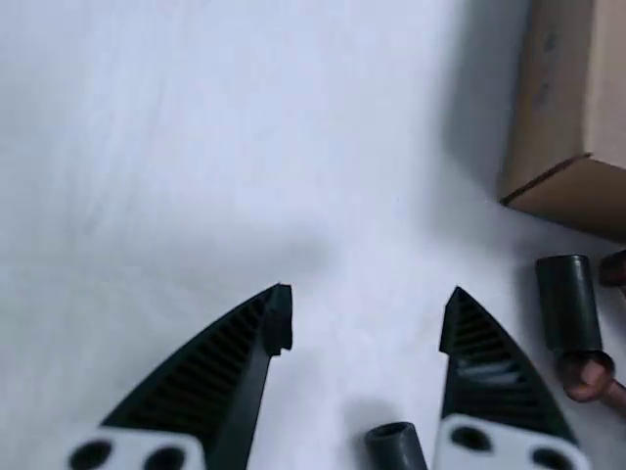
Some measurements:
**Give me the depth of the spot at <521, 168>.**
About 16.8cm

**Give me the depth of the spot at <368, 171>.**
About 17.2cm

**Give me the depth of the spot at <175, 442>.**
About 7.4cm

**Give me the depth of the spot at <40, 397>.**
About 14.4cm

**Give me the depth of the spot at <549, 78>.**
About 16.6cm

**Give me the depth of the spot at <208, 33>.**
About 17.5cm

